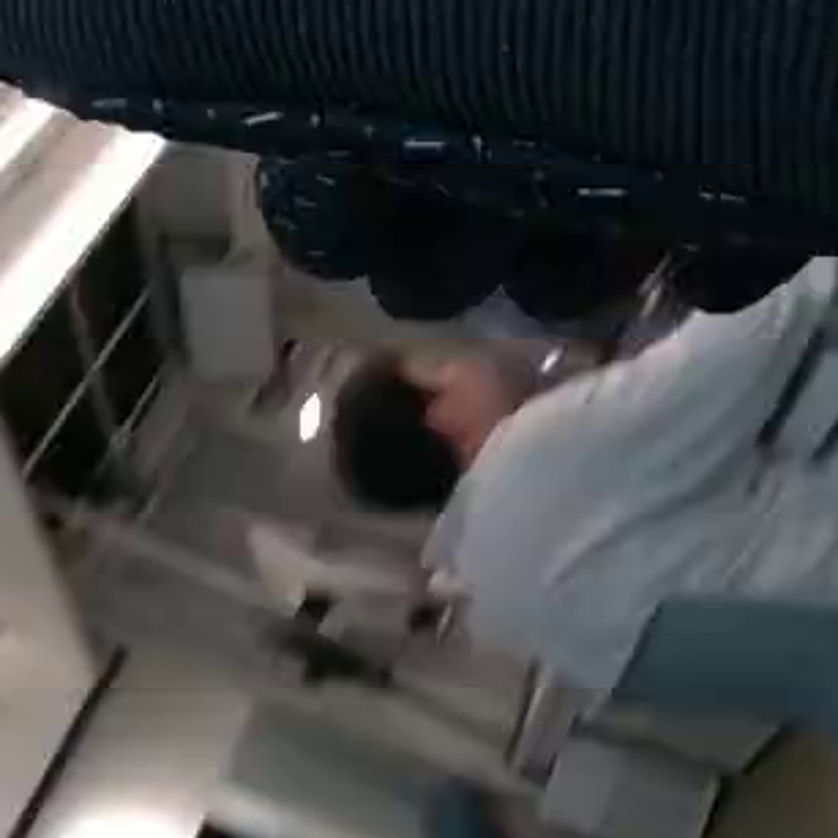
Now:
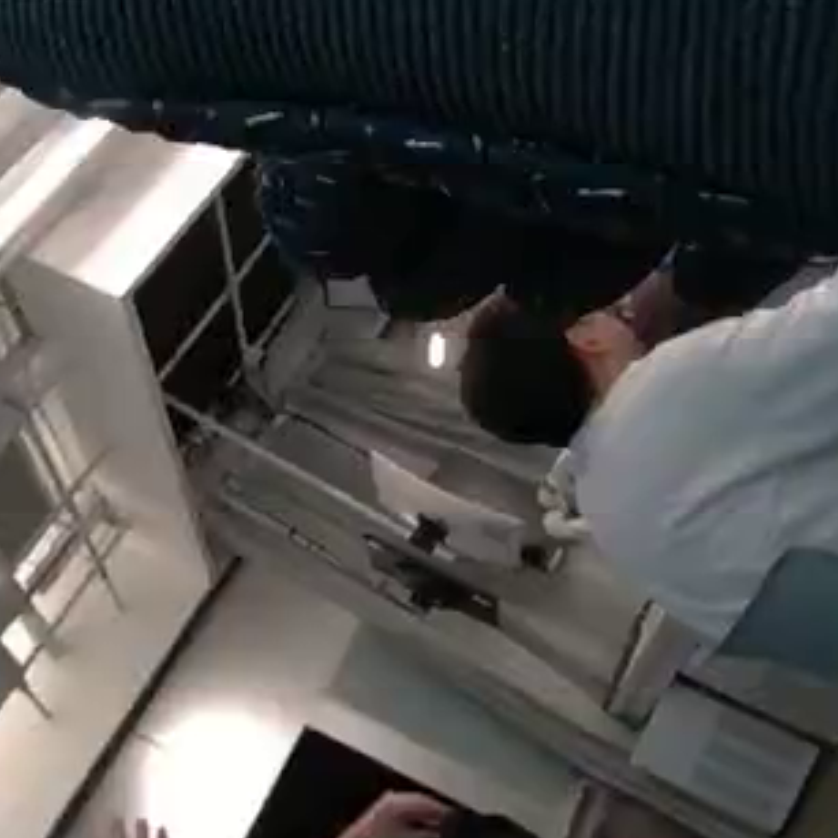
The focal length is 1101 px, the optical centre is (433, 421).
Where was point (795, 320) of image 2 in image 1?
[651, 372]
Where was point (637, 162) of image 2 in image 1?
on the gripper
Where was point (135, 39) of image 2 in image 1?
on the gripper
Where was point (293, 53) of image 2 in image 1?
on the gripper
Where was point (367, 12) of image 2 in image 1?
on the gripper
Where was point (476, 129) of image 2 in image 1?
on the gripper
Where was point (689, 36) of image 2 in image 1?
on the gripper
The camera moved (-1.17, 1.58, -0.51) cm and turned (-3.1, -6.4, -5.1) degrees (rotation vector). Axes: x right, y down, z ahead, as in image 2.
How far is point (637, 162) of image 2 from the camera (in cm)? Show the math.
Same point in image 1: it moves with the camera, so can't triangulate
Depth by eye ≈ 6.8 cm
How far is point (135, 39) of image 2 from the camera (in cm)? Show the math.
Same point in image 1: it moves with the camera, so can't triangulate
Depth by eye ≈ 7.9 cm
